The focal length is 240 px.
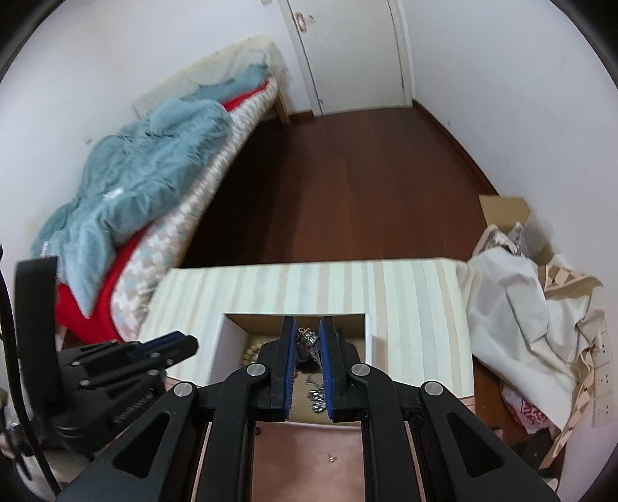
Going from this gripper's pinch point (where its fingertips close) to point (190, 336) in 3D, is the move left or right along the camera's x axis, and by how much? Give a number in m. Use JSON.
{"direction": "left", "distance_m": 0.102}

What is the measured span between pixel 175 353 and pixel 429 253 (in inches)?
35.81

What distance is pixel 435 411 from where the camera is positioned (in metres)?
0.051

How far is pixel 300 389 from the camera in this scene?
27.2cm

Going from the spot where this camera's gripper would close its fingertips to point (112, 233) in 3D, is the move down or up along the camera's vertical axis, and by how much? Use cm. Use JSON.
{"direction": "up", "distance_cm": 11.0}

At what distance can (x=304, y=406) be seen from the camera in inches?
10.12

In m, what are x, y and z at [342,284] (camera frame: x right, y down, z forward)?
(0.052, 0.031, 0.349)

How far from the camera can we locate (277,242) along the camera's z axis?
106.0cm

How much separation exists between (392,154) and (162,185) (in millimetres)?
1263

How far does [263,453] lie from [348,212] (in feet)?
3.265

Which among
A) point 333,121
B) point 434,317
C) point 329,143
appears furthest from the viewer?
point 333,121

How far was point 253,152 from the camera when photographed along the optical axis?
1.714 meters

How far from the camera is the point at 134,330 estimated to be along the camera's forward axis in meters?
0.416

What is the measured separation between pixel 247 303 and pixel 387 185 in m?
1.018

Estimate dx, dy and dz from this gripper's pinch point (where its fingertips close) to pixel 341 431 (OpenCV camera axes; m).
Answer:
(0.040, 0.163, 0.100)

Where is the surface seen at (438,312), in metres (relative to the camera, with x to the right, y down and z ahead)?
(0.179, 0.067, 0.284)

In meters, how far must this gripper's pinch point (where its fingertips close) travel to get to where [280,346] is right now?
0.038

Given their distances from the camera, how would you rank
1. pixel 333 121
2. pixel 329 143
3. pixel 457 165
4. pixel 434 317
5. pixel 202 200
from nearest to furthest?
1. pixel 434 317
2. pixel 202 200
3. pixel 457 165
4. pixel 329 143
5. pixel 333 121

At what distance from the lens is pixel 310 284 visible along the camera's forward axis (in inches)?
14.27

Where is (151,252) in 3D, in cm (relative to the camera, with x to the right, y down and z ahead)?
(-39.5, -2.6, 51.4)

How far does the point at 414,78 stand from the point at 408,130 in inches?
25.90

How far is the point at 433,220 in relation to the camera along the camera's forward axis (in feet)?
3.065

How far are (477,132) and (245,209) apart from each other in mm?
1337

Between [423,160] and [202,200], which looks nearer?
[202,200]

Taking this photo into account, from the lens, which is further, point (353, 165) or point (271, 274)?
point (353, 165)

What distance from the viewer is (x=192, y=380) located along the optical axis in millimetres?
308

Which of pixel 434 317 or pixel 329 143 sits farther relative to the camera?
pixel 329 143
